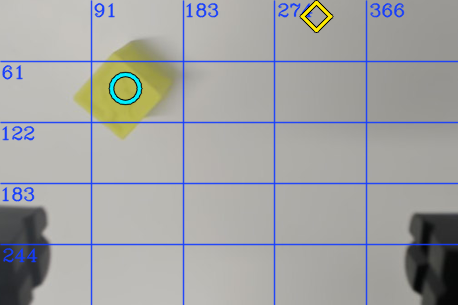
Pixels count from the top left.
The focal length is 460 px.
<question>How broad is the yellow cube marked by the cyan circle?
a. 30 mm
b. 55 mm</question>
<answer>b. 55 mm</answer>
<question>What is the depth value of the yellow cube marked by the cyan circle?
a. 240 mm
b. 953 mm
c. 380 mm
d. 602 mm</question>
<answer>c. 380 mm</answer>
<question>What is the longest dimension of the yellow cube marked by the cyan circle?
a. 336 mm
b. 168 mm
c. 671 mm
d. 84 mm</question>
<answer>d. 84 mm</answer>
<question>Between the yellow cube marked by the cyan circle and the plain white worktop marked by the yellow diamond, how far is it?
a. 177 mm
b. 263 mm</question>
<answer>a. 177 mm</answer>
